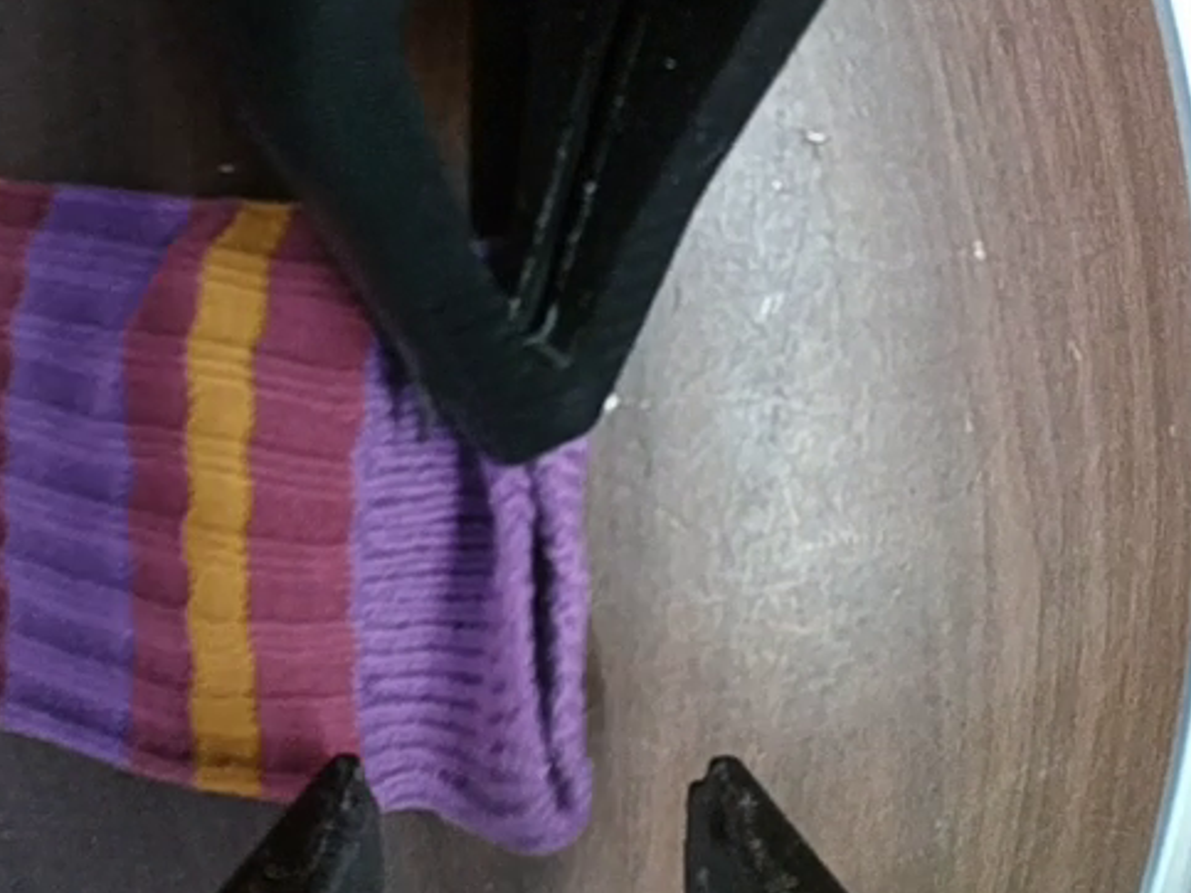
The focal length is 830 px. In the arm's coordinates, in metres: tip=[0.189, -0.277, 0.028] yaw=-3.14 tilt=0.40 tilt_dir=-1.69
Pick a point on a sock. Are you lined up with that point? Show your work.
Sock: at (72, 455)
Spot straight below the gripper: (530, 771)
Gap right in the image: about -0.063 m
Gap up in the image: about 0.040 m
Image right, in the arm's axes = (cos(yaw), sin(yaw)) = (cos(-3.14), sin(-3.14)) = (-1.000, -0.002)
Image up, in the arm's axes = (-sin(yaw), cos(yaw)) = (0.002, -1.000)
Move = gap right * image right + gap up * image up = -0.063 * (-1.000, -0.002) + 0.040 * (0.002, -1.000) = (0.063, -0.040) m
Goal = tip + move = (0.189, -0.277) + (0.063, -0.040) = (0.252, -0.317) m
Length of the move = sqrt(0.063^2 + (-0.040)^2) = 0.075 m
Lined up (within 0.02 m)? 0.075 >= 0.02, so no
